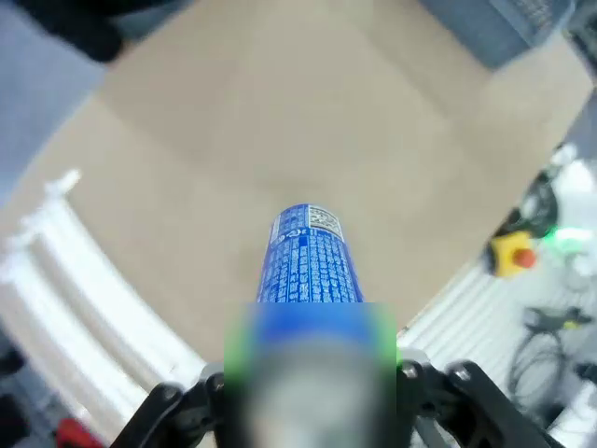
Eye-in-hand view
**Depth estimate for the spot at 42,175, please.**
421 millimeters

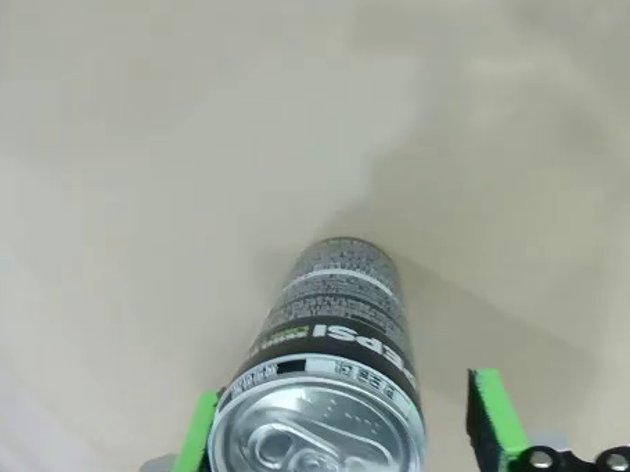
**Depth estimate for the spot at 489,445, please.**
107 millimeters

